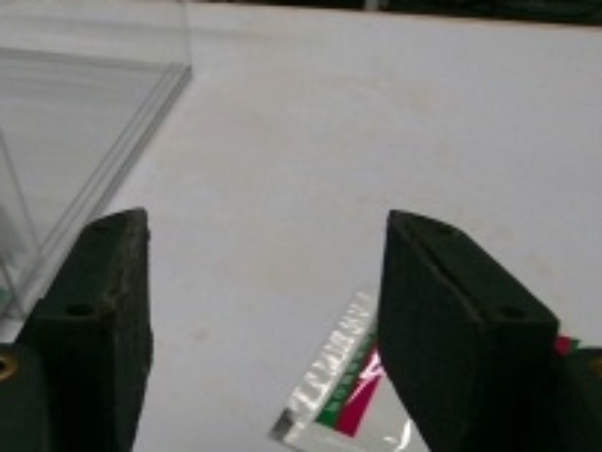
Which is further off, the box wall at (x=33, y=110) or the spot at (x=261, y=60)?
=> the spot at (x=261, y=60)
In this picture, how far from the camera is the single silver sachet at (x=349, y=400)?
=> 21.1 centimetres
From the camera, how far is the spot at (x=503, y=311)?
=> 7.7 centimetres
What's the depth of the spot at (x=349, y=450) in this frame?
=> 19.8 centimetres
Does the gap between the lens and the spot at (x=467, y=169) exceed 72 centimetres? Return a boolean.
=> false
